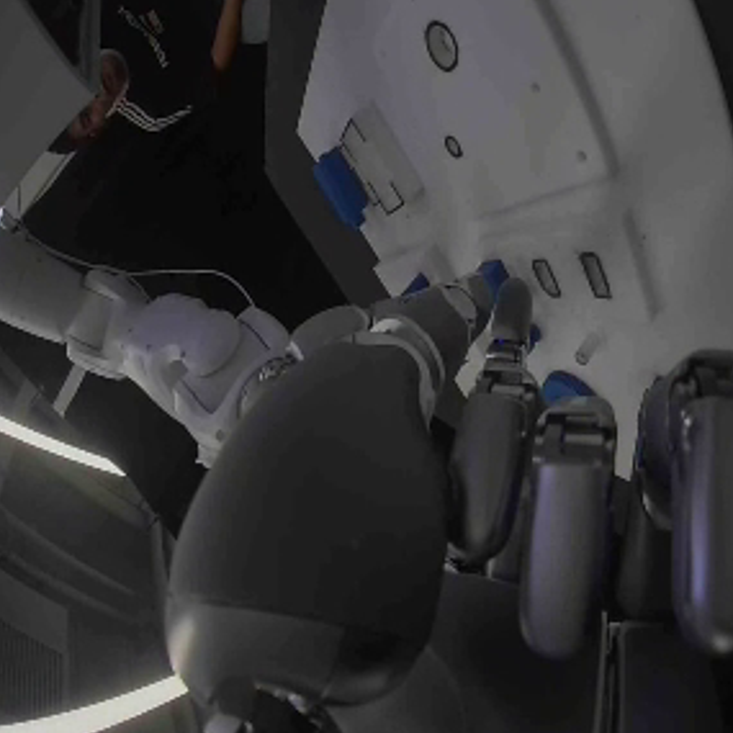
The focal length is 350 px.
What's the as-the-crow-flies distance from the spot at pixel (147, 561) to the spot at pixel (523, 222)? Measure in cm. Leave out the unit. 324.1
The spot at pixel (515, 9) from the spot at pixel (618, 389), distance? Measure in cm. Leave out the unit. 19.2
How far back from the lens is the spot at pixel (618, 389)? Measure in cm. Leave out the unit. 19.2
Looking at this photo, is the spot at pixel (222, 258) or the spot at pixel (515, 9) farther from where the picture was taken? spot at pixel (222, 258)
How far away from the viewer does the spot at pixel (147, 561) sit? Measure in cm. Leave out the unit. 243.3
Depth to the spot at pixel (651, 235), please. Measure in cm. Leave out the unit. 11.4
